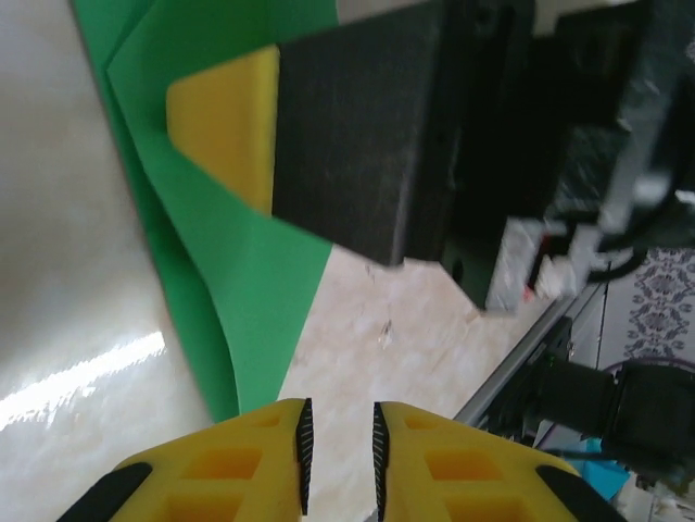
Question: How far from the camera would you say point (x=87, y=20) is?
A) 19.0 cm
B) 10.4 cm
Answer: B

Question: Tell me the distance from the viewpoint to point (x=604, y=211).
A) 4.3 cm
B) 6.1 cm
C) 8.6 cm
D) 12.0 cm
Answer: C

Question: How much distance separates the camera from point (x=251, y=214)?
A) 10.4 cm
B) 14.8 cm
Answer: B

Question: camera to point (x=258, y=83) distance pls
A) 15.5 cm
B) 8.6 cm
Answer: B

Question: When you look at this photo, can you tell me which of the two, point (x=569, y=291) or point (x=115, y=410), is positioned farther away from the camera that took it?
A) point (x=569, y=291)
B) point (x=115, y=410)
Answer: B

